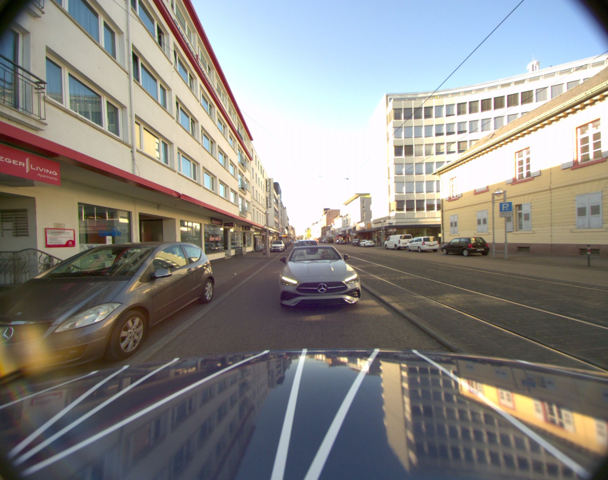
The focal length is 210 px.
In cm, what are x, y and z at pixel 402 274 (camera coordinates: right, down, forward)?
(420, 139, 919)

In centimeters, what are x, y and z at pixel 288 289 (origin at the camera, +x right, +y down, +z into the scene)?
(-36, 101, 458)

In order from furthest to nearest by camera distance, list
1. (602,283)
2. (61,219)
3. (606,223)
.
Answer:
(606,223) → (602,283) → (61,219)

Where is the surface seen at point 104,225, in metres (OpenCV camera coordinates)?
(-10.67, -0.92, 11.35)

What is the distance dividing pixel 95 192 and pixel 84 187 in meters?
0.70

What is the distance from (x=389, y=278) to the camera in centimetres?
829

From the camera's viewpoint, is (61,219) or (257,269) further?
(257,269)

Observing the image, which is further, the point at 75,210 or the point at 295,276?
the point at 75,210

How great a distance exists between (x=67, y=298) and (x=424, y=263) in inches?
565

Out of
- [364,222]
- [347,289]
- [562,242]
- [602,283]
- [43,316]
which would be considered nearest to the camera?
[43,316]

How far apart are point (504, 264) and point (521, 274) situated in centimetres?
387

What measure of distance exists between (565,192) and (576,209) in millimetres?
1261

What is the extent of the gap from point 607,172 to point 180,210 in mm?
22719

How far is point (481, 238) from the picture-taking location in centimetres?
1958

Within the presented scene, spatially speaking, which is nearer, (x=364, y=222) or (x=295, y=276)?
(x=295, y=276)

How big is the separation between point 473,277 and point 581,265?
737 centimetres

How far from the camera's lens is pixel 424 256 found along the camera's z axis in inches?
710

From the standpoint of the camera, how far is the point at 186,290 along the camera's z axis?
4.44 m

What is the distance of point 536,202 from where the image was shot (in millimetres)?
14888

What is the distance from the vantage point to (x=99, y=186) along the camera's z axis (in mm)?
6152

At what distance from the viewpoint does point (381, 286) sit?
22.8 ft

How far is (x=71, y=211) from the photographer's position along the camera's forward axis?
6.07 meters

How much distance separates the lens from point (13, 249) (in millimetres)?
5175
